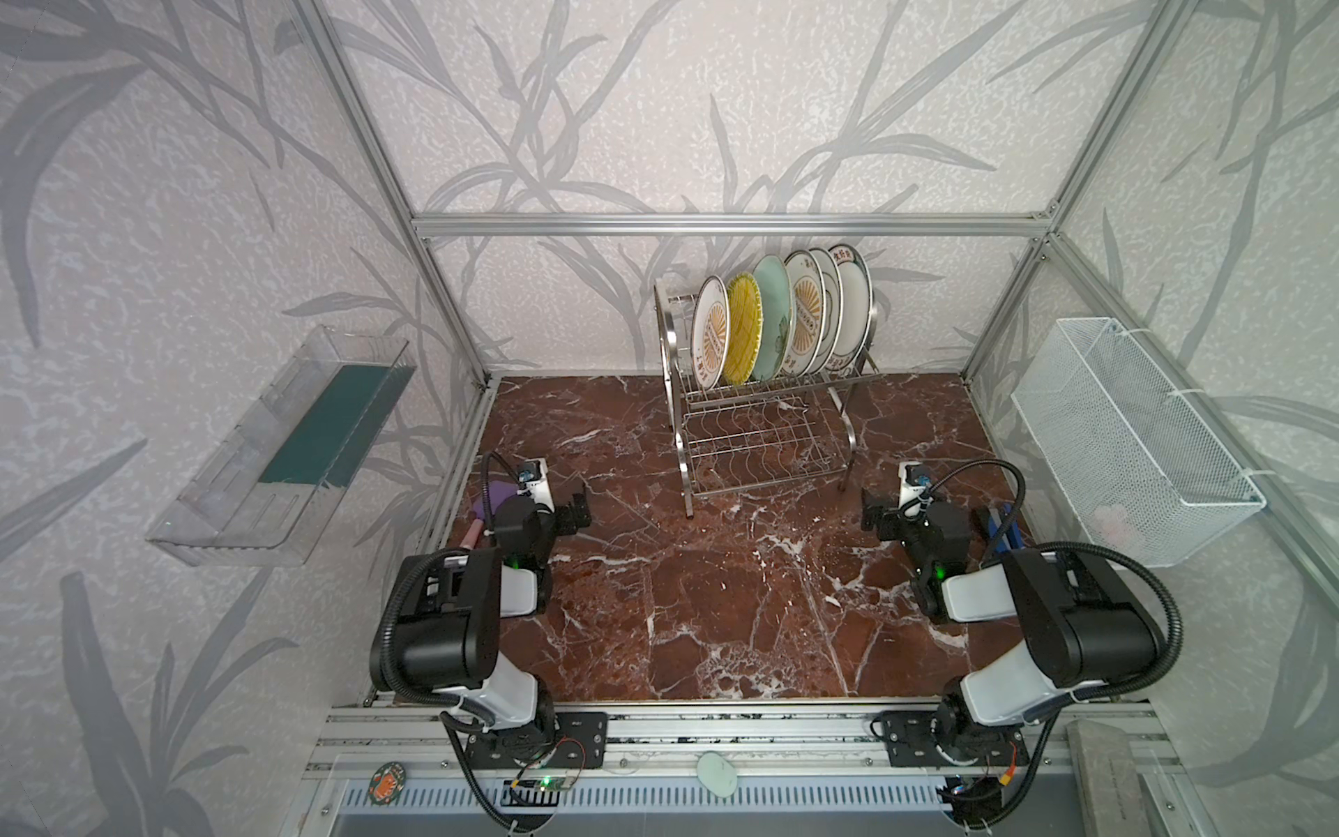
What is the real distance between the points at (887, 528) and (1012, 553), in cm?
33.8
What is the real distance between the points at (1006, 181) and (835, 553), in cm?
74.5
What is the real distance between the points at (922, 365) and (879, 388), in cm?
15.0
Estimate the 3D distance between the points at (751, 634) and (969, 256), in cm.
85.9
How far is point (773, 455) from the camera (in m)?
1.09
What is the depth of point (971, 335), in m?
1.21
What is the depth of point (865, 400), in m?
1.20
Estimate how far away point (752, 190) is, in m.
0.94
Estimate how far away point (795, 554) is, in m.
0.95
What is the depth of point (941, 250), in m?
1.05
